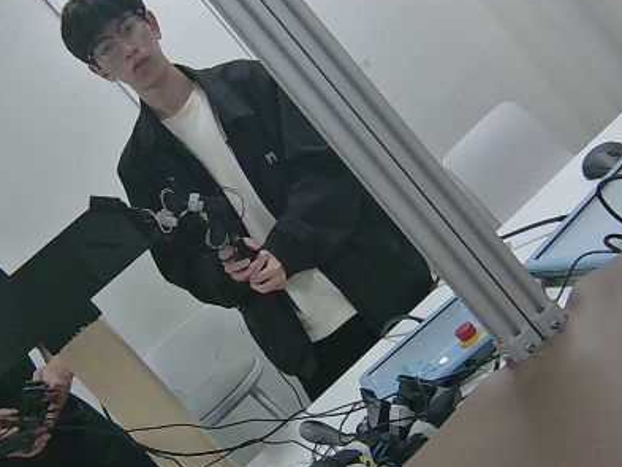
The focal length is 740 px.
Question: Seen from the camera, which is farther off, the point at (502,114) or the point at (437,41)?
Options: the point at (437,41) | the point at (502,114)
Answer: the point at (437,41)

Question: Which lies at the greater depth: the point at (30,342) or the point at (526,387)?
Options: the point at (526,387) | the point at (30,342)
Answer: the point at (30,342)

Question: Check whether the distance from the camera to the point at (220,393) is below 10 feet.
Options: Yes | No
Answer: Yes

Question: Is distance camera to the point at (7,323) smaller than 2 feet?
Options: No | Yes
Answer: No

